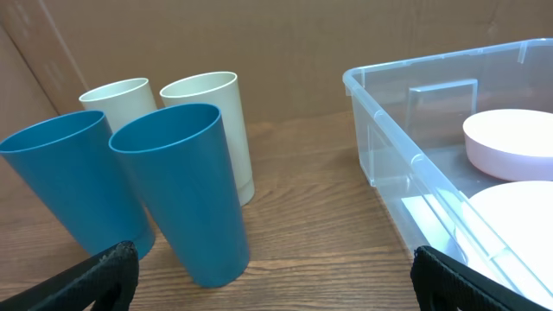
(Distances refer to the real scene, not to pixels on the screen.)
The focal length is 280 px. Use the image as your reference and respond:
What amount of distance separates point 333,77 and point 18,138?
1.634 ft

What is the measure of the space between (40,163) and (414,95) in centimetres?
42.8

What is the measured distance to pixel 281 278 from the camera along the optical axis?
0.910ft

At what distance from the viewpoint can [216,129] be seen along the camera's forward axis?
0.215 m

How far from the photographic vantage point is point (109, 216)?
286 millimetres

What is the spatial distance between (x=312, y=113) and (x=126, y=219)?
42.9 centimetres

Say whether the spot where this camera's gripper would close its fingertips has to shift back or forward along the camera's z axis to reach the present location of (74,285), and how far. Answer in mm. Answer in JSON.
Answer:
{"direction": "back", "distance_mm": 30}

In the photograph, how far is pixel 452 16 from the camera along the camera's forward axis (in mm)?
512

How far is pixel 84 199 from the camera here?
266 millimetres

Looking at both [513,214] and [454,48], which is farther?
[454,48]

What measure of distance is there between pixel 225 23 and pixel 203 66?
96 mm

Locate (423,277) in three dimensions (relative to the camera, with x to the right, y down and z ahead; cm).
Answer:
(4.7, 3.9, 8.9)

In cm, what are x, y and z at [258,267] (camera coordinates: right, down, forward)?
(-1.9, 11.6, 29.4)

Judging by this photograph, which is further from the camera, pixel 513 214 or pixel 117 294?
pixel 513 214

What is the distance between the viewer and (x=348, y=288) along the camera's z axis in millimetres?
257

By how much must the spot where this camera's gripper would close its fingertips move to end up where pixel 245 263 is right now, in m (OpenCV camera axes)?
(-0.032, 0.078, 0.198)

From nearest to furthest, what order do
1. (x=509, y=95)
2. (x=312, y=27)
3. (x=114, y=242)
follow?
(x=114, y=242) → (x=509, y=95) → (x=312, y=27)

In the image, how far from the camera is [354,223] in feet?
1.064

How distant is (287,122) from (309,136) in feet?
0.299

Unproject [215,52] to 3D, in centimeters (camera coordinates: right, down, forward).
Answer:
(-12.3, -20.8, 55.7)

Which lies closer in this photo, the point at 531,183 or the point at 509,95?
the point at 531,183

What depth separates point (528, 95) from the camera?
384 millimetres

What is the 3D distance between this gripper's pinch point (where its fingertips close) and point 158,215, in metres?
0.163

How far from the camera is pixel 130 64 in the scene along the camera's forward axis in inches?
22.66

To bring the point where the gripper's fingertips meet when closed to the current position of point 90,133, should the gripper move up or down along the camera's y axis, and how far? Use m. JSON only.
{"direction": "up", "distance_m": 0.055}

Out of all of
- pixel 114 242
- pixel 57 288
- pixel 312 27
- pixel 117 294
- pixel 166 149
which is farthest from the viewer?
pixel 312 27

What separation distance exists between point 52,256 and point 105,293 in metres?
0.387
